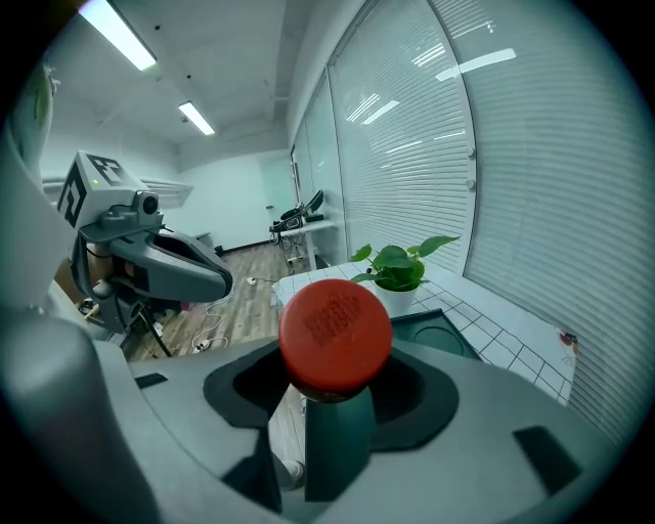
Question: Please tell me whether point (366, 167) or point (347, 394) is farther from the camera.
Answer: Point (366, 167)

Question: How far would I have to move to get from the bottle seen at (335, 331) to point (243, 294) in a straight line?
Answer: Approx. 2.41 meters

Question: Out of the bottle seen at (335, 331) and point (198, 200), which one is the farther away?
Answer: Point (198, 200)

